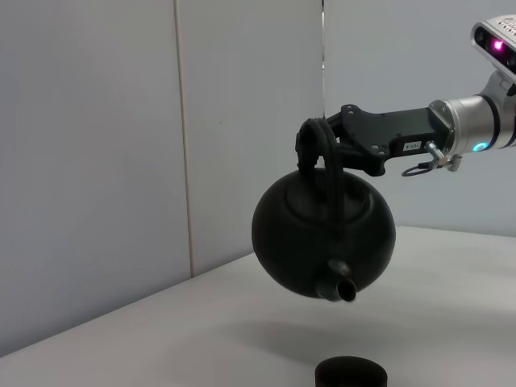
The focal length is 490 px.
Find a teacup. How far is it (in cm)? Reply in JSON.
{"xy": [350, 374], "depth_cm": 37.9}
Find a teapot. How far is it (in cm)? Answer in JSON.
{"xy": [322, 242], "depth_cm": 37.6}
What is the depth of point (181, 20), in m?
0.630
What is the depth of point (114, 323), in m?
0.538
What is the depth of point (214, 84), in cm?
69.1
